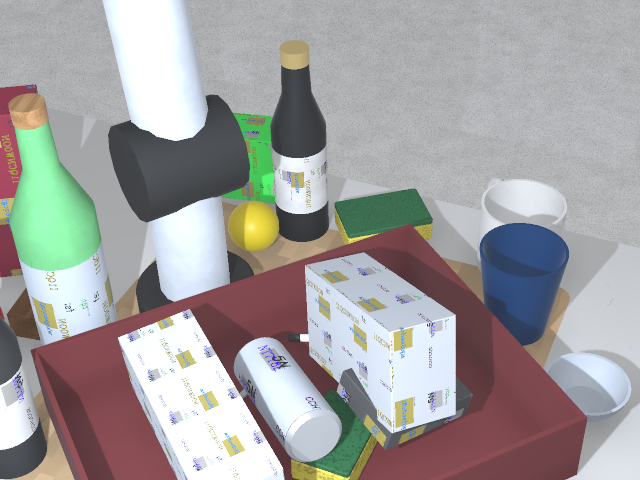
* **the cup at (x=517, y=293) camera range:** 102.4 cm
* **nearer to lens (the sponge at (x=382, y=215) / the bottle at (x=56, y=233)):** the bottle
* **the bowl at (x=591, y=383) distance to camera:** 103.0 cm
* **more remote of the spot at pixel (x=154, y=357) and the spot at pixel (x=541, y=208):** the spot at pixel (x=541, y=208)
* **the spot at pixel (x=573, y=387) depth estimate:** 103.0 cm
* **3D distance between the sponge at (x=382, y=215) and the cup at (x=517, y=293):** 23.1 cm
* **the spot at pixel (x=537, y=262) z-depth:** 108.7 cm
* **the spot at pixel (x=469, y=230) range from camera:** 122.7 cm
